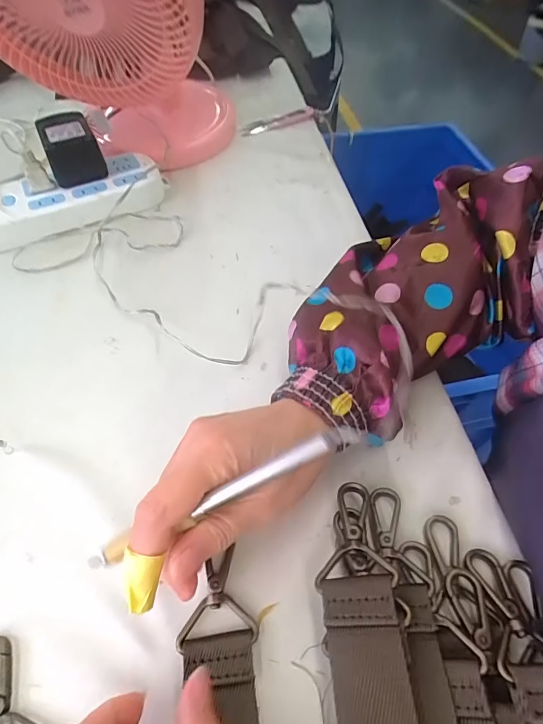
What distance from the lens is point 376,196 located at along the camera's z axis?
1.267 meters

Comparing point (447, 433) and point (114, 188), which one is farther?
point (114, 188)

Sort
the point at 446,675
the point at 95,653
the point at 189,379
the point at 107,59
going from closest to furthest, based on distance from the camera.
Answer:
1. the point at 446,675
2. the point at 95,653
3. the point at 189,379
4. the point at 107,59

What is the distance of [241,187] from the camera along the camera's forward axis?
18.15 inches

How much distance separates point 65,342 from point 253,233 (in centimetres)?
20.5

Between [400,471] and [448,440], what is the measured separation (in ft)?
0.136

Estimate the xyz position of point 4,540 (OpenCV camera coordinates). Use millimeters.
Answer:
(-164, 109, 253)

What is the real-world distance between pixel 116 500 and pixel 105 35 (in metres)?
0.413

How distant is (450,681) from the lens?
7.73 inches

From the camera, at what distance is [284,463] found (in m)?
0.178

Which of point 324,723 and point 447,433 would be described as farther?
point 447,433

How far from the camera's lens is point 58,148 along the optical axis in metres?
0.389

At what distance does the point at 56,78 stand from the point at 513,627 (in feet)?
1.930

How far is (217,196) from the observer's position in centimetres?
45.3

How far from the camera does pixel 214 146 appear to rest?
1.709ft

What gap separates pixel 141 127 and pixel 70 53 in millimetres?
109

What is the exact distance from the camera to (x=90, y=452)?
286mm

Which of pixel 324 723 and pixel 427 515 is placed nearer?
pixel 324 723

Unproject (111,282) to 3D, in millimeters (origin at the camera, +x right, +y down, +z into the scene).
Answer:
(-143, -71, 369)

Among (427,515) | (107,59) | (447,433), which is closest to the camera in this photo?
(427,515)

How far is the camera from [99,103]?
453 mm

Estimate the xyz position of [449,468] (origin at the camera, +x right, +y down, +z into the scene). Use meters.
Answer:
(0.118, 0.071, 0.274)

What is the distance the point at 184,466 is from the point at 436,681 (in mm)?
159
